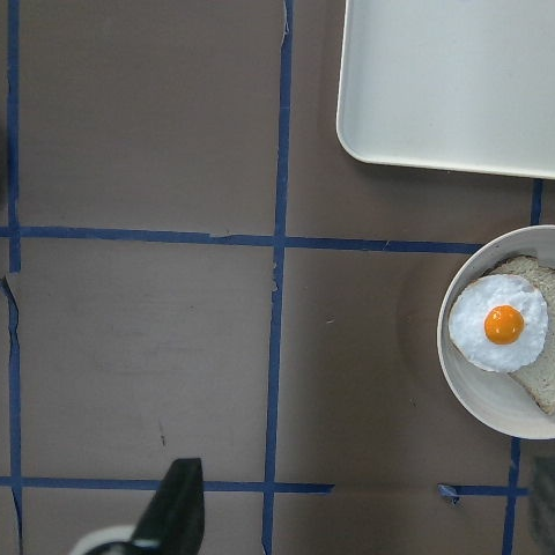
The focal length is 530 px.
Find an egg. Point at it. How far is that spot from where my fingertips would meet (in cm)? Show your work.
Where the fingertips would meet: at (361, 471), depth ≈ 16.0 cm
Egg: at (497, 320), depth ≈ 48.2 cm
Ahead = object depth − fingertip depth = 48.2 − 16.0 = 32.2 cm
Right of the fingertips ≈ 14.6 cm
Down from the fingertips ≈ -1.9 cm
Distance = √(ahead² + right² + down²) = √(32.2² + 14.6² + (-1.9)²) = 35.4 cm
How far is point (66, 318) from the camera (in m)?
0.499
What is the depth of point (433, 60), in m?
0.488
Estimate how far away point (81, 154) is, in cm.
48.5
